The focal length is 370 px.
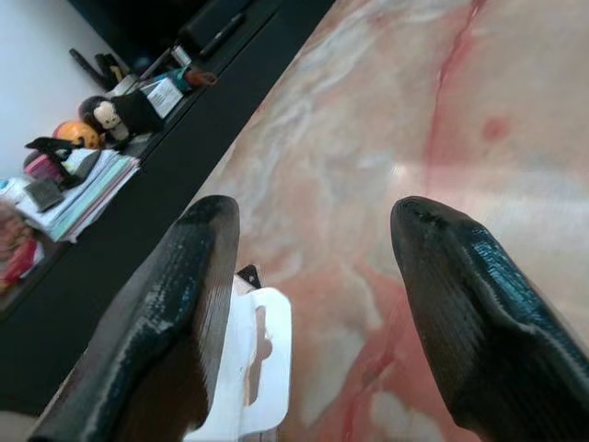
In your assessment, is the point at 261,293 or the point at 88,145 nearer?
the point at 261,293

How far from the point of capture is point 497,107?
16.5cm

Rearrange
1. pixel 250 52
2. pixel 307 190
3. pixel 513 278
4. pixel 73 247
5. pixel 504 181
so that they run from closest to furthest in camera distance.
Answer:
1. pixel 513 278
2. pixel 504 181
3. pixel 307 190
4. pixel 73 247
5. pixel 250 52

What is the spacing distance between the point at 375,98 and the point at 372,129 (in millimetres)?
27

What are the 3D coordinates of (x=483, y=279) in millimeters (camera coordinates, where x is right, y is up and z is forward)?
(32, -11, 61)

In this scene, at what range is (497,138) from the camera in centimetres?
15.4

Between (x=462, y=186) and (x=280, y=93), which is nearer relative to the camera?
(x=462, y=186)

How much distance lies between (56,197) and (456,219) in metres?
0.90

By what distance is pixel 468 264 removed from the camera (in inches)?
2.51

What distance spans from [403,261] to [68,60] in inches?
49.79

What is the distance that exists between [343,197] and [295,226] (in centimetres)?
2.8

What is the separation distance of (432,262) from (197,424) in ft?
0.18

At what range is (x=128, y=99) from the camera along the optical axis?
87.7 centimetres

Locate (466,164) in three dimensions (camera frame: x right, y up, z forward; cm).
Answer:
(7.3, 2.1, 15.5)

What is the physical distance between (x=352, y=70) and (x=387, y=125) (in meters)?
0.08

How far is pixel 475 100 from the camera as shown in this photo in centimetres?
17.5

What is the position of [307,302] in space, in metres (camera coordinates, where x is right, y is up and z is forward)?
(0.007, -0.037, 0.156)

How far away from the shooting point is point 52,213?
0.78 meters

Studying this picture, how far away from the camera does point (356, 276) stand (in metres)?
0.15

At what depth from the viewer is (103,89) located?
1144mm

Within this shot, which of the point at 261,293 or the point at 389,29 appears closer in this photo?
the point at 261,293

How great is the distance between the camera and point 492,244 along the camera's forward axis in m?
0.07

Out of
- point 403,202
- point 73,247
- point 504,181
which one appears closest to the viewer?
point 403,202
